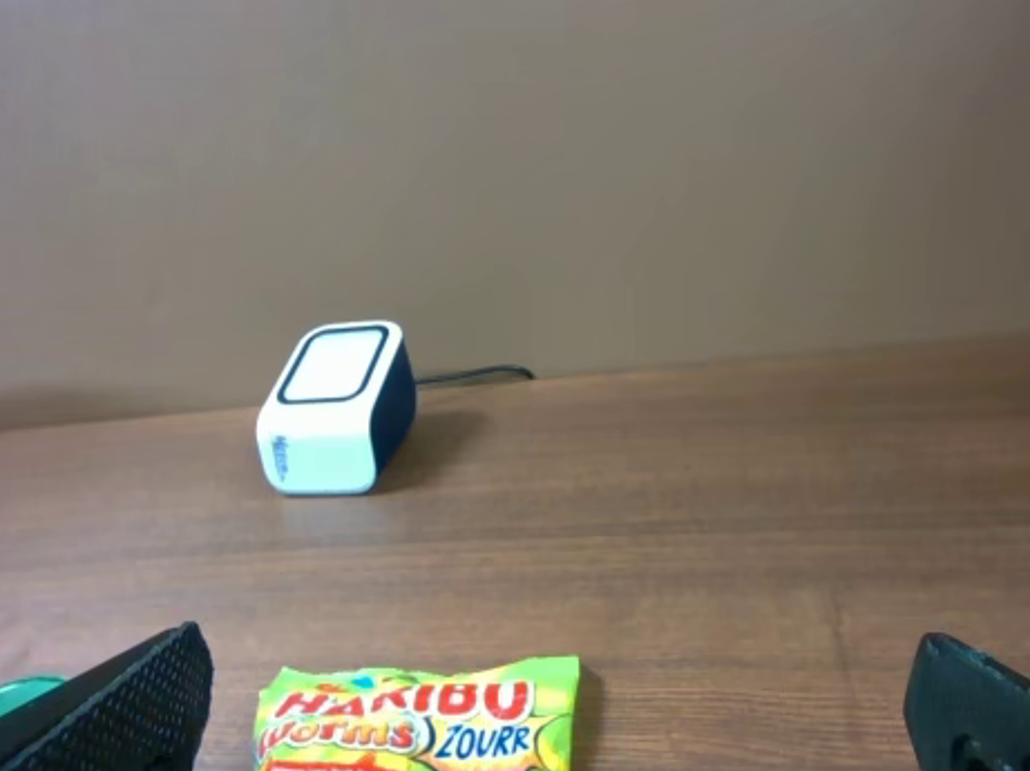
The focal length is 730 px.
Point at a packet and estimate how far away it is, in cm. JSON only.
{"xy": [374, 734], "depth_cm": 27.7}
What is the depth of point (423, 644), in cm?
36.9
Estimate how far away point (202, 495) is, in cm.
55.1
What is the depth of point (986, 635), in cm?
32.0
